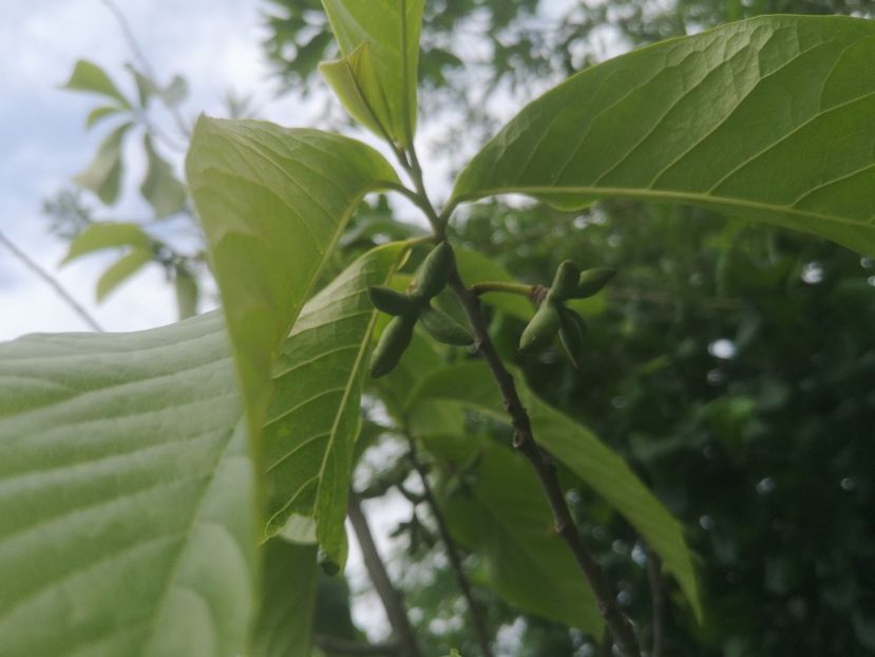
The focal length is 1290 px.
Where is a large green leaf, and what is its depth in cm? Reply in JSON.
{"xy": [271, 227], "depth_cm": 37.5}
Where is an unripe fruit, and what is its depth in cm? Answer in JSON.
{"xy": [392, 344], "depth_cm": 43.7}
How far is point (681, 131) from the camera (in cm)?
45.0
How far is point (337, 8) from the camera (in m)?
0.476
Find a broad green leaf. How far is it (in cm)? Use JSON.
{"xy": [323, 401], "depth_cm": 46.2}
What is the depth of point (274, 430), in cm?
45.4
